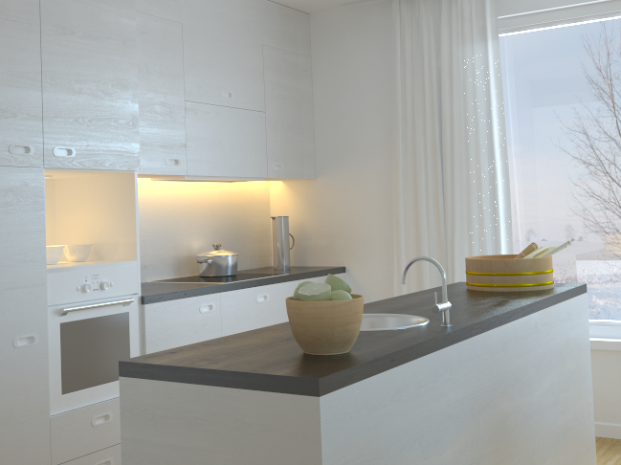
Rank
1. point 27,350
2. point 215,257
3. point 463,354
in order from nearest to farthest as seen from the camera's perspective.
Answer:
point 463,354
point 27,350
point 215,257

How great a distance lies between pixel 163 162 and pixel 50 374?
1.37 m

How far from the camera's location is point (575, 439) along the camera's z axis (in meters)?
3.68

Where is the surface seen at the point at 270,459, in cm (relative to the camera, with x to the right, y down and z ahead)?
(-9, 51, 196)

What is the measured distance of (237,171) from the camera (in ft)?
16.6

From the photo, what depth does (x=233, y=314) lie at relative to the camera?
4655mm

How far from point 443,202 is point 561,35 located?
1.21m

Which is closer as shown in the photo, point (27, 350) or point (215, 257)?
point (27, 350)

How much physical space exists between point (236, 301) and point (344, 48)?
2.02 meters

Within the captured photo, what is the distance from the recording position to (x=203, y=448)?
206 cm

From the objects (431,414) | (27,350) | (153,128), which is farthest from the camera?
(153,128)

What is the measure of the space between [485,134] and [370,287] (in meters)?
1.26

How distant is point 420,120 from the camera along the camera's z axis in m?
5.35

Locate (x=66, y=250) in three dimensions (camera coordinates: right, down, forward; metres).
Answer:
(-1.18, 0.09, 4.05)

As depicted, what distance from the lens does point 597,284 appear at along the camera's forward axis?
16.5ft

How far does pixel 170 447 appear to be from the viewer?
211 centimetres

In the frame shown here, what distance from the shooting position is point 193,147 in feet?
15.4

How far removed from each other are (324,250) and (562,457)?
262 centimetres

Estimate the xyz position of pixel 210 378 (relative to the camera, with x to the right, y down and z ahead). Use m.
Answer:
(-0.24, 0.35, 2.04)

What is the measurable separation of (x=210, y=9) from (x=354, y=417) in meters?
3.39

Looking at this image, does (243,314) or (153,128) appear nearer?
(153,128)

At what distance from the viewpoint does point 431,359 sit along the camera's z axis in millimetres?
2417
